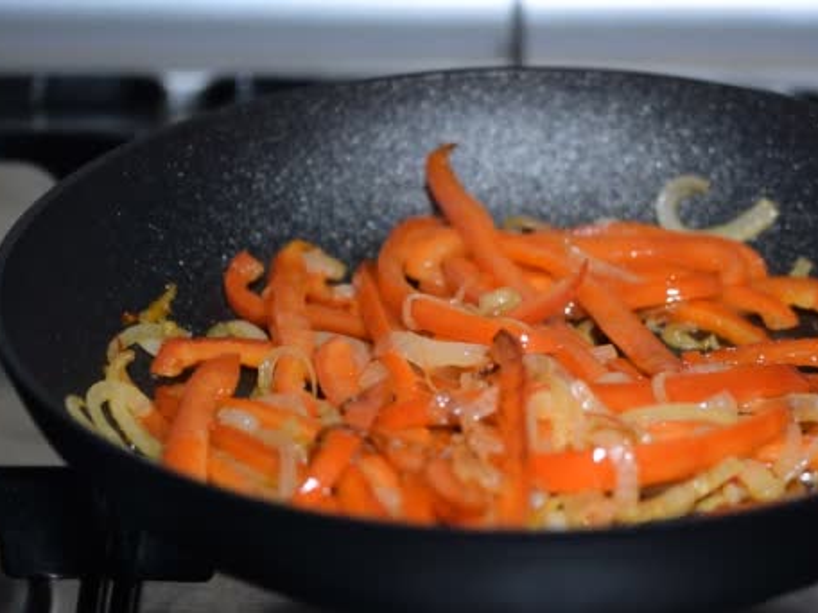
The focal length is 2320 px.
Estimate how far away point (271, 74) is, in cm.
83.7
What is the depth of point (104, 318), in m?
0.626
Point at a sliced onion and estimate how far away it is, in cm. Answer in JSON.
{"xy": [686, 413], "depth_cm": 57.7}
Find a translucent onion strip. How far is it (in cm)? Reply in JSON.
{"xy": [729, 228], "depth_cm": 68.5}
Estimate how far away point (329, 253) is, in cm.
68.9
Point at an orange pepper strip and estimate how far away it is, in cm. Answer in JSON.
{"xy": [659, 456], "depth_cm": 55.0}
